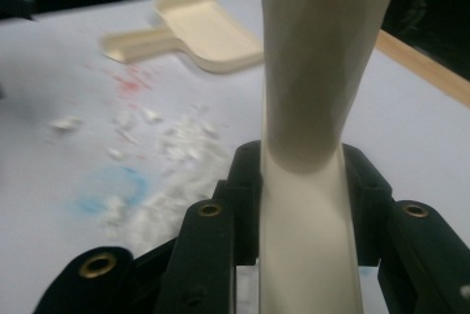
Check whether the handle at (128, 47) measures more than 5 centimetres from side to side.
Nope

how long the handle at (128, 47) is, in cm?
8.5 centimetres

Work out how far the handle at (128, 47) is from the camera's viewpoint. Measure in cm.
31.8 centimetres

